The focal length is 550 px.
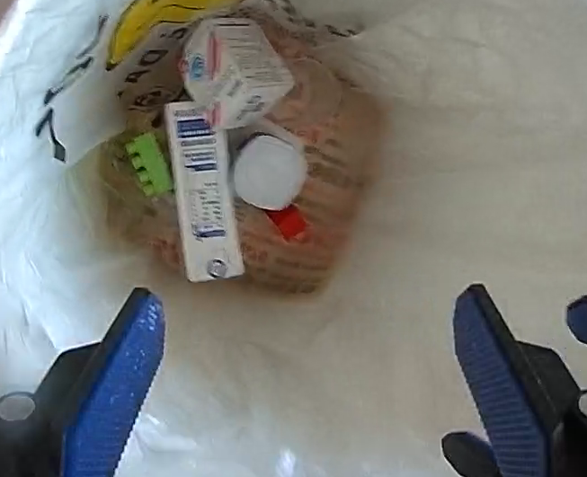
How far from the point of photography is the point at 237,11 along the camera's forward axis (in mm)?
287

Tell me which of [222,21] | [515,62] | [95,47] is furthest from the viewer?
[222,21]

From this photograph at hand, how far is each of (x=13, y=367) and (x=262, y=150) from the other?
243 millimetres

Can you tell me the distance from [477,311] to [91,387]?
0.244ft

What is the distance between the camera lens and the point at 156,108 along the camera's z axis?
35.8 centimetres

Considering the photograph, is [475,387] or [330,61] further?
[330,61]

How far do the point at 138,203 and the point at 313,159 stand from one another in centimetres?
12.8

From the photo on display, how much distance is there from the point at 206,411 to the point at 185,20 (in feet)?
0.659

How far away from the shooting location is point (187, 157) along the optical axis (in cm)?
34.6

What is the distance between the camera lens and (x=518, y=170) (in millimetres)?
248

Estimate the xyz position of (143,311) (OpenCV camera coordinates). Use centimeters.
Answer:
(-3.1, 1.6, 11.1)

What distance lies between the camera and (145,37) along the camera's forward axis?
26.6 centimetres

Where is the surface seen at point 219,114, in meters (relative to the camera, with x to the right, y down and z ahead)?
(-0.046, -0.076, 0.333)

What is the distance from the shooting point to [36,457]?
0.235ft

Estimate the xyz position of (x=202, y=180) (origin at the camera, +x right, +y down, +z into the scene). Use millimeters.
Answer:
(-59, -37, 352)

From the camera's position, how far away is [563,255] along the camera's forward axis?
0.744 feet

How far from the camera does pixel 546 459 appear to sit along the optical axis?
7.0 cm

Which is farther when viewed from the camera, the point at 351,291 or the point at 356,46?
the point at 351,291

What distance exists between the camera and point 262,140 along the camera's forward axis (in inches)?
13.76

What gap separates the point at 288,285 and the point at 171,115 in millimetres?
148

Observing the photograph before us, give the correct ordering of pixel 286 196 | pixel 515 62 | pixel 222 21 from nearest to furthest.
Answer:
pixel 515 62
pixel 222 21
pixel 286 196

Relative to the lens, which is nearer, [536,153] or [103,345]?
[103,345]

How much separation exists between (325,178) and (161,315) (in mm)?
293
